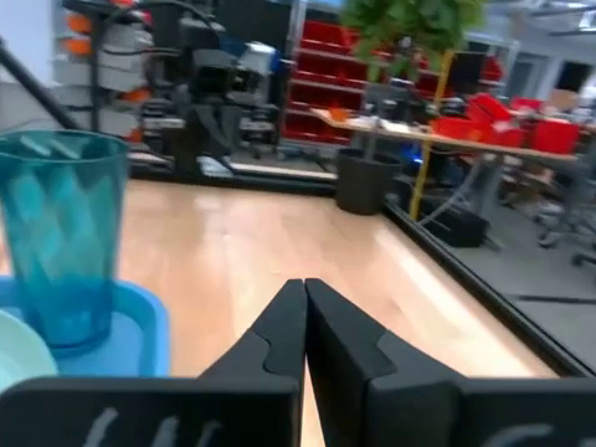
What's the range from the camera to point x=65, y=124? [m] 0.66 metres
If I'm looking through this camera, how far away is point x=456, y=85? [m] 4.06 metres
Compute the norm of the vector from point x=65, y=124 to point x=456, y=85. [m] 4.10 metres
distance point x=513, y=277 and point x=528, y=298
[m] 0.31 metres
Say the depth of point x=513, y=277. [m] 2.92 metres
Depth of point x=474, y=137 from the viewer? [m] 2.99 metres
